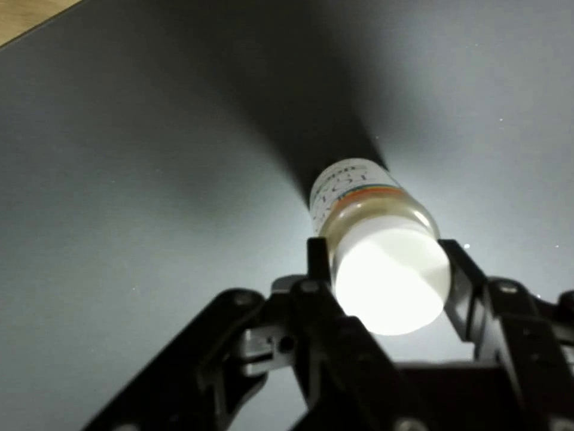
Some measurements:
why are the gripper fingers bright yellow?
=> They aren't yellow, the gripper fingers are black.
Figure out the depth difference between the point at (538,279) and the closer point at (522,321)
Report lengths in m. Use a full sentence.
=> How much farther the point at (538,279) is than the point at (522,321) from the camera: 0.169 m.
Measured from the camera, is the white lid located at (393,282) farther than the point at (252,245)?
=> No.
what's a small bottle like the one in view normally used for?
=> holding pills or supplements
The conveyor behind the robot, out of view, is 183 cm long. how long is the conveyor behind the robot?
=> The conveyor is 183 cm long.
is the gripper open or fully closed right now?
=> open, around the bottle
